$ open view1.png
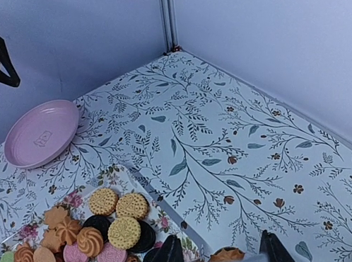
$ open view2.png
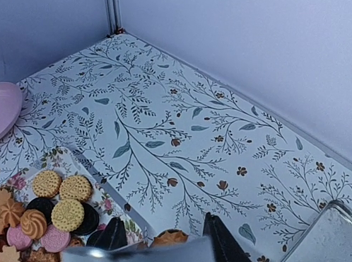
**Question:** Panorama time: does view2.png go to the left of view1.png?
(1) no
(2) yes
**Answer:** (1)

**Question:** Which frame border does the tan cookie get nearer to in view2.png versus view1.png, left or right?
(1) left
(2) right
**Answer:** (1)

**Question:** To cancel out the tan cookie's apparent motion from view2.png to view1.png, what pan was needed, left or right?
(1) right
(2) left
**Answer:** (1)

